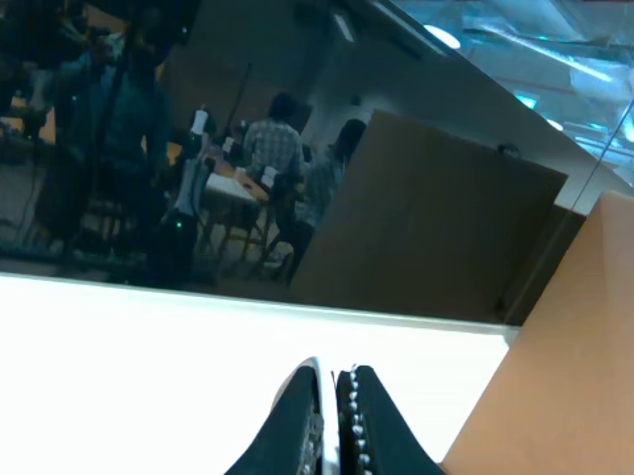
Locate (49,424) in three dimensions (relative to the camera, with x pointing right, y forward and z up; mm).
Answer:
(-308, 503, -215)

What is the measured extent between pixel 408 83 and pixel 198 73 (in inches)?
11.53

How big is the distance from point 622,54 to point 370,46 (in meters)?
1.76

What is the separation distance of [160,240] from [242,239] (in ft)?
0.35

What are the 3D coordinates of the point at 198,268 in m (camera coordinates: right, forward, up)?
(-0.159, 0.586, -0.042)

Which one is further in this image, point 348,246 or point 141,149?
point 348,246

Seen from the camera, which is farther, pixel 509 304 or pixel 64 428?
pixel 509 304

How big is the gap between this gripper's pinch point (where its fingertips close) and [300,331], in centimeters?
55.5

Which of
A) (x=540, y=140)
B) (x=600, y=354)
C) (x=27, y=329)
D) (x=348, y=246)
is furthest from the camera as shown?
(x=600, y=354)

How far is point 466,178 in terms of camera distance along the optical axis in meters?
0.73

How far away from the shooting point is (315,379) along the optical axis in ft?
0.28

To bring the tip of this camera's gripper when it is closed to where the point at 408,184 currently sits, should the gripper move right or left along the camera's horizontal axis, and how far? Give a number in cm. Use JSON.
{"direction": "right", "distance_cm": 14.4}

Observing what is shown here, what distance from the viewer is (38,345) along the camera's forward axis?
1.522 feet

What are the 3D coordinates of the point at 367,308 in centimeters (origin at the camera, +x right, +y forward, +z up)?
(9.0, 75.1, -12.4)

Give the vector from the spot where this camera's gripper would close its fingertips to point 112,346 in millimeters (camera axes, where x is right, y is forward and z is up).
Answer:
(-240, 411, -93)

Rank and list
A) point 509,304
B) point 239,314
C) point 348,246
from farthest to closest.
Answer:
point 509,304, point 348,246, point 239,314

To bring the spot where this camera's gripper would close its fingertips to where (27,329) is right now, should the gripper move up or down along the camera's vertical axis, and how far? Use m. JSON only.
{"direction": "down", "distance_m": 0.061}

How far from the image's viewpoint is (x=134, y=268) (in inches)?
21.60

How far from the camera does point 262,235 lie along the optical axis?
24.00 inches

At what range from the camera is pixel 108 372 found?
0.52 metres

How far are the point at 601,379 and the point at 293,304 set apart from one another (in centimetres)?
64.4

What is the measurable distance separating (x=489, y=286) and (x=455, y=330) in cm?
11.6

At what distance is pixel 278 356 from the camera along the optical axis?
637 mm

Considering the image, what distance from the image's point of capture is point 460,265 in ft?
2.67

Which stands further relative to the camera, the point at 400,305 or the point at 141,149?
the point at 400,305

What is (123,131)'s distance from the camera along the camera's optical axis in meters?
0.49

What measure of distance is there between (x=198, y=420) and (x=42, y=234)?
1.053 ft
